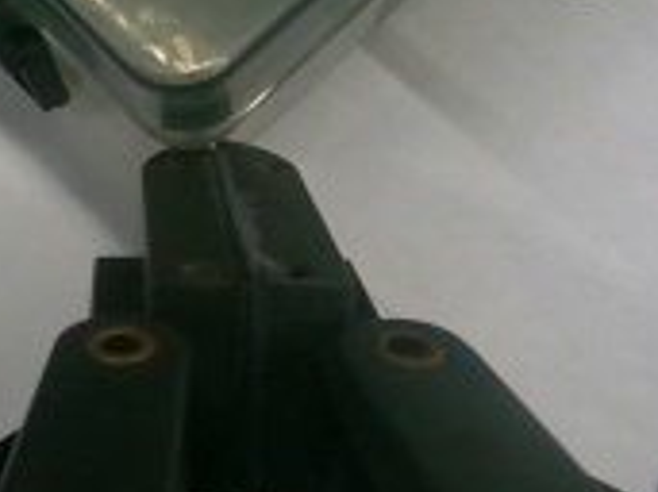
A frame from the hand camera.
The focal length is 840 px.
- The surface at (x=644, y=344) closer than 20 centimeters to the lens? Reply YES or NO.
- YES
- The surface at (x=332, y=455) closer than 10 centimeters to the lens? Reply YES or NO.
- YES
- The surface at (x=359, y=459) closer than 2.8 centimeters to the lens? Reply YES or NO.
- NO
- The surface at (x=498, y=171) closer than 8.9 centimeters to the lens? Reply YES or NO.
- NO
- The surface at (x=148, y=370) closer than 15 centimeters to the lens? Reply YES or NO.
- YES
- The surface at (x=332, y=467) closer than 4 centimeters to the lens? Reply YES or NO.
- NO
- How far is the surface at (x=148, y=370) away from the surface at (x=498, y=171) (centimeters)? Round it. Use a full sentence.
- The surface at (x=148, y=370) and the surface at (x=498, y=171) sit about 8 centimeters from each other.
